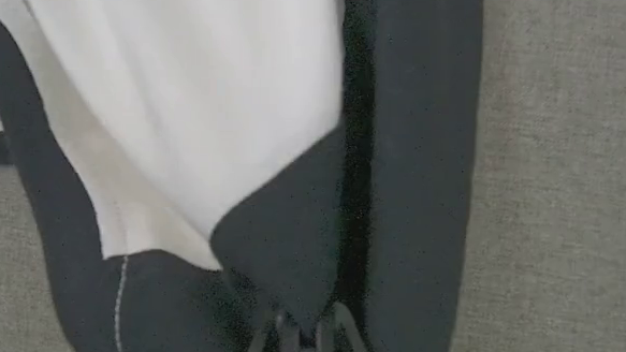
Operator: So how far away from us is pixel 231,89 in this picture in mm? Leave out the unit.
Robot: 141
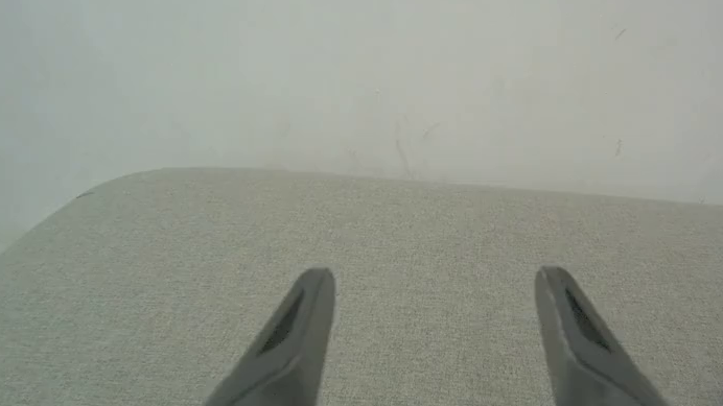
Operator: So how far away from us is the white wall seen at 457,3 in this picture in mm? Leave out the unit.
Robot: 539
